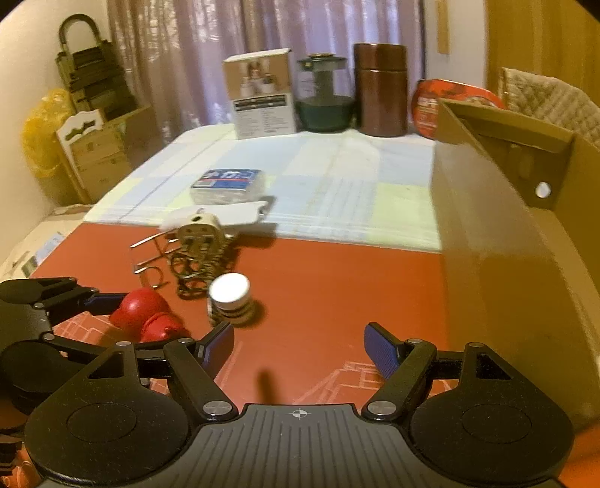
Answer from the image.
**In terms of distance from the camera, does the spot at pixel x=366, y=222 exceed the cardboard box at x=506, y=232?**
Yes

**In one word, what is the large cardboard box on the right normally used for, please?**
Storage

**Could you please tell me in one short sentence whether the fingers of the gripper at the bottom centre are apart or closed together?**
The gripper's fingers are apart.

**Between the cardboard box at x=506, y=232 and the spot at pixel x=339, y=300, how far is it? I need it in cm.**
15.1

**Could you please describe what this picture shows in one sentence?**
Black robotic grippers reach over a table with an orange surface and a pastel checked cloth, where a corded item, a small white-capped container, boxes and other household items are placed.

**distance camera the spot at pixel x=339, y=300
I need it in cm.**
23.0

